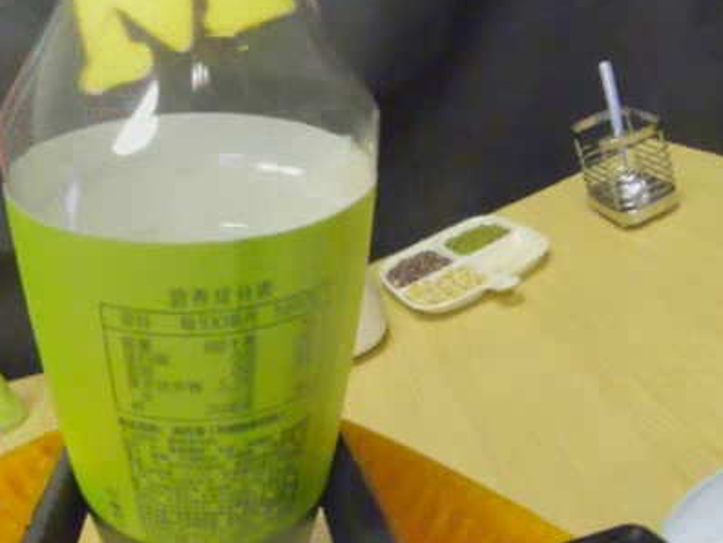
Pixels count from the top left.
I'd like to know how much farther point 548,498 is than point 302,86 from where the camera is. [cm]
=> Subtracting the depth of point 302,86 from that of point 548,498 gives 22.4 centimetres.
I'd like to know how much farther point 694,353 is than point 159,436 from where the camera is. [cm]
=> Subtracting the depth of point 159,436 from that of point 694,353 gives 27.7 centimetres.
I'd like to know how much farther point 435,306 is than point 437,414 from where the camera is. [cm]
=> Subtracting the depth of point 437,414 from that of point 435,306 gives 12.8 centimetres.
